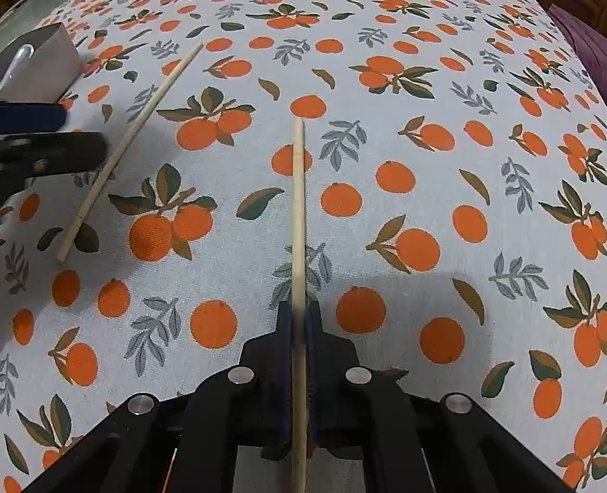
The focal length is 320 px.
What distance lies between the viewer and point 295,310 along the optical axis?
0.426 feet

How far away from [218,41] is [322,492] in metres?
0.297

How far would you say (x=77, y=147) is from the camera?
0.108 metres

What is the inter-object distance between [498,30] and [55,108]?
406 mm

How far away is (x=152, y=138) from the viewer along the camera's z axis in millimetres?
172

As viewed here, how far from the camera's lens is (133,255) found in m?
0.142

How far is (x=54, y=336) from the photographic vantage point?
0.406 ft

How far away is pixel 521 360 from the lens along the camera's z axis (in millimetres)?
120

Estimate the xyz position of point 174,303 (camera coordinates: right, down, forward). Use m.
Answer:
(-0.057, 0.026, 0.133)

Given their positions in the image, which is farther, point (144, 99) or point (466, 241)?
point (144, 99)

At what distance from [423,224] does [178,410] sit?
0.130 meters

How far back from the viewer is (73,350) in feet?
0.400

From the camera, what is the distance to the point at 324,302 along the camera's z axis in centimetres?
13.4

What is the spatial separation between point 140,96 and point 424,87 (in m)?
0.200

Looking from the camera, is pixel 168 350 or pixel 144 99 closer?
pixel 168 350

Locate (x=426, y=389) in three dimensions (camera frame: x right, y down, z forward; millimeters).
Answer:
(51, 60, 118)

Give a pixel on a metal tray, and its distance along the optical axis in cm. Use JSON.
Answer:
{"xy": [51, 50], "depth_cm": 16.6}
